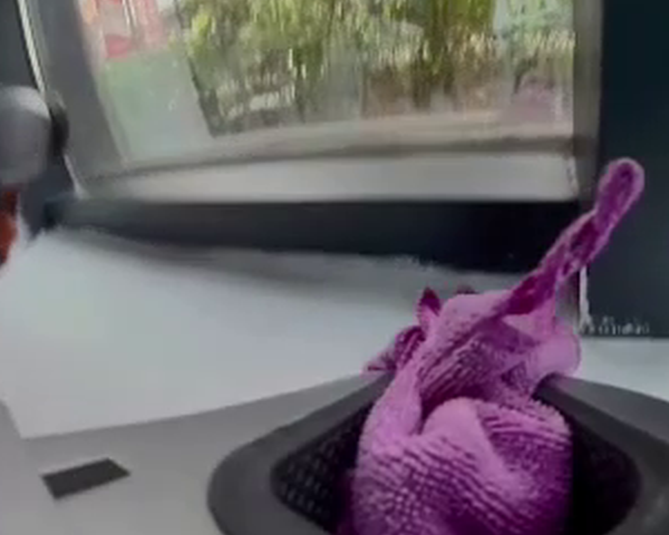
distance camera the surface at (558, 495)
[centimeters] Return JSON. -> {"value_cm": 5.9}
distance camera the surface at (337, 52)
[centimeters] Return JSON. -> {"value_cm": 24.6}
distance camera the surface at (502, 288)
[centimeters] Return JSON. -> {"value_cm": 17.8}
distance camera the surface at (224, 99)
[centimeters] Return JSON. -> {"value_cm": 34.7}
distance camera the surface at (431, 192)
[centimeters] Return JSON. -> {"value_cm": 18.5}
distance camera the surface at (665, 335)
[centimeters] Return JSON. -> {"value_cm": 10.4}
